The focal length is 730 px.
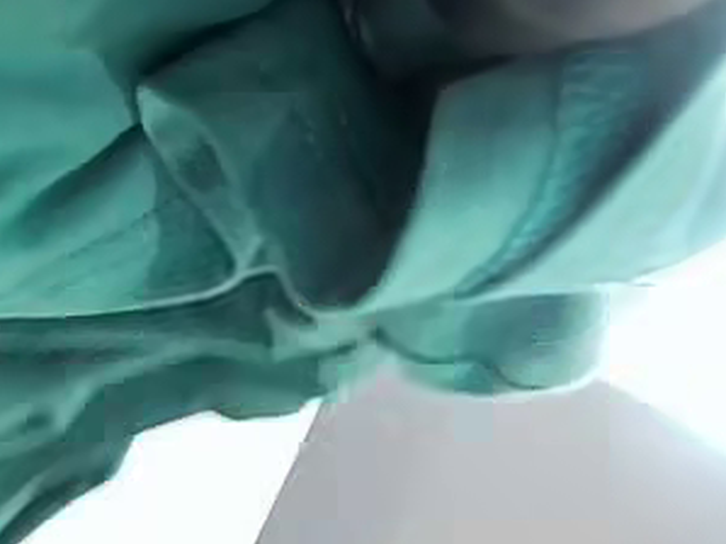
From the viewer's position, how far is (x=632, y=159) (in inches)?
2.74

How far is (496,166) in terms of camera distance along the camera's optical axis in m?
0.072

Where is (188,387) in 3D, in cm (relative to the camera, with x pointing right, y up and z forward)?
(-4.2, -2.7, 17.5)

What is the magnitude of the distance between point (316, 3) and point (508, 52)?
2.2cm

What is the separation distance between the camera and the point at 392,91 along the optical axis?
0.262 ft

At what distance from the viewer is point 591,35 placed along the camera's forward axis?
0.069 meters

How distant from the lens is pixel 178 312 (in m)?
0.164

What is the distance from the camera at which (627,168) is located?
7.0 cm

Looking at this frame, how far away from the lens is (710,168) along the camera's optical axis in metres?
0.078

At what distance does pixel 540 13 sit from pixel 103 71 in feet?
0.156

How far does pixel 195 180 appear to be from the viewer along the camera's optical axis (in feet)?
0.281

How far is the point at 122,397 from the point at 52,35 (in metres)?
0.116

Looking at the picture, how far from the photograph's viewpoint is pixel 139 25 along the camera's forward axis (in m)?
0.076

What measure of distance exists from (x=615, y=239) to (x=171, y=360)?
0.395ft

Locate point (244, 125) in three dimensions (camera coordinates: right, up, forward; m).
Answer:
(-0.013, 0.016, 0.077)

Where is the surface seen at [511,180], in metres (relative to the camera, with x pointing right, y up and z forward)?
(0.014, 0.009, 0.072)
